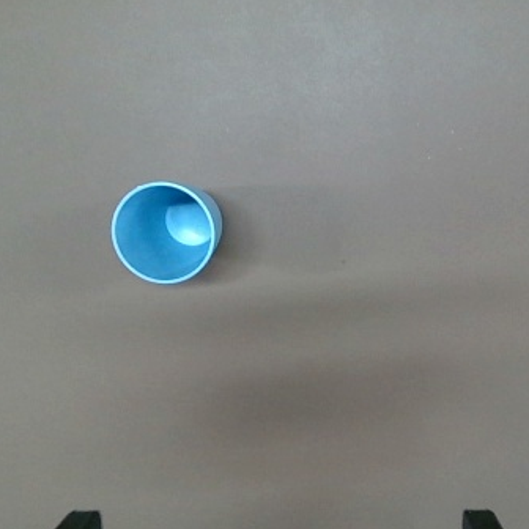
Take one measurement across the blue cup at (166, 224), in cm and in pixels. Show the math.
True size ≈ 8.6 cm
Endpoints: (166, 181), (166, 282)
Size in the image = 282 − 181 = 101 px
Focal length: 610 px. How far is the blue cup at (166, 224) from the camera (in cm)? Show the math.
Depth = focal length × true size ÷ size in the image = 610 × 8.6 ÷ 101 = 51.9 cm
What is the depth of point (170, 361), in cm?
60.9
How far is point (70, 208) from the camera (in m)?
0.573
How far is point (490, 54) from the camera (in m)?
0.543
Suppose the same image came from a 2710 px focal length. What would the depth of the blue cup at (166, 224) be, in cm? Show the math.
Depth = focal length × true size ÷ size in the image = 2710 × 8.6 ÷ 101 = 230.8 cm
